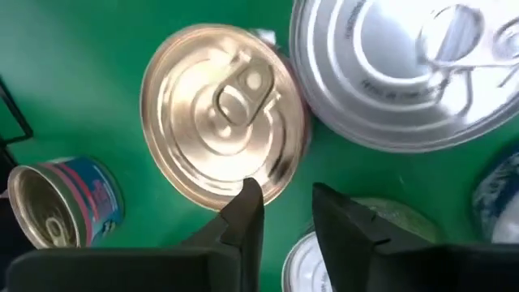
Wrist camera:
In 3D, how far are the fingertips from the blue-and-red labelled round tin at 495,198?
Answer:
around 9.4 centimeters
